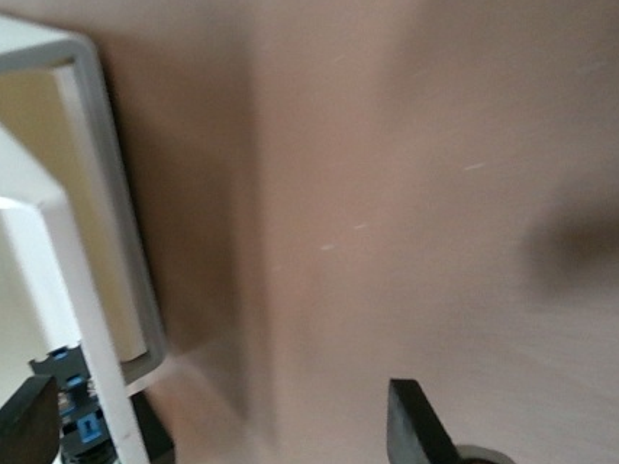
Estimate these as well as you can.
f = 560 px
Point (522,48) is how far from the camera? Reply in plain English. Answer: Measured from the camera, point (522,48) is 14.3 centimeters away.
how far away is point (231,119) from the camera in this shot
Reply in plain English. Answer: The estimated depth of point (231,119) from the camera is 26.3 centimeters.
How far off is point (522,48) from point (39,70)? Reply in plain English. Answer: The estimated distance from point (522,48) to point (39,70) is 30.6 centimeters.
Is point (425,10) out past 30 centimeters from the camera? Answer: No.
